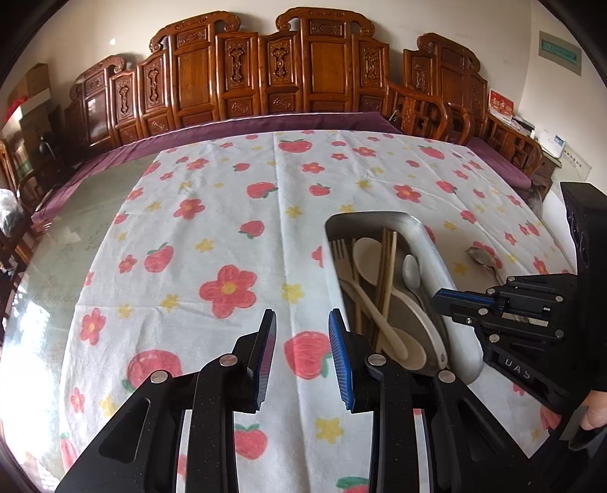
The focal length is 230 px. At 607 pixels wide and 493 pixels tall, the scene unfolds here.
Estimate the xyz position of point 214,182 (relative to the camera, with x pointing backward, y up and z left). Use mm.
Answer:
(-399, 142, 165)

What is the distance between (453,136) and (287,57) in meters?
0.873

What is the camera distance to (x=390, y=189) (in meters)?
0.389

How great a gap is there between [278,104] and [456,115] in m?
0.856

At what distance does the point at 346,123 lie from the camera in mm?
916

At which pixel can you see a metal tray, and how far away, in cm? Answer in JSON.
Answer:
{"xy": [424, 235], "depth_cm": 24.5}

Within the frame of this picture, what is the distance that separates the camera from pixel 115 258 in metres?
0.282

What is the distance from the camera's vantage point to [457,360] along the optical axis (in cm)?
18.4

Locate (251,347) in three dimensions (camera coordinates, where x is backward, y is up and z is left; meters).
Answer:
(-0.090, -0.037, 0.021)

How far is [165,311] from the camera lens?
233 mm

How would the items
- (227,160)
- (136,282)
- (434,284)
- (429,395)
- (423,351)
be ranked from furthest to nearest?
(227,160) > (136,282) > (434,284) > (423,351) > (429,395)

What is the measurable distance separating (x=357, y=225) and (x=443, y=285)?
0.395ft

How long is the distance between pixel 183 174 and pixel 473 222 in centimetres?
58.5

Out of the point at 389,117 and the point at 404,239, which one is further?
the point at 389,117

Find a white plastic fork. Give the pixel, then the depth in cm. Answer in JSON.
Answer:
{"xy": [343, 261], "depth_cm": 25.6}

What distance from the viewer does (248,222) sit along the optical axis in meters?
0.327

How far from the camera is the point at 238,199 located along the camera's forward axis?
0.361 metres

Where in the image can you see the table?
(87,226)

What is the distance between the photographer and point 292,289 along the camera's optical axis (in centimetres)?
25.7

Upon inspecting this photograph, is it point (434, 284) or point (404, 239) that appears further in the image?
point (404, 239)
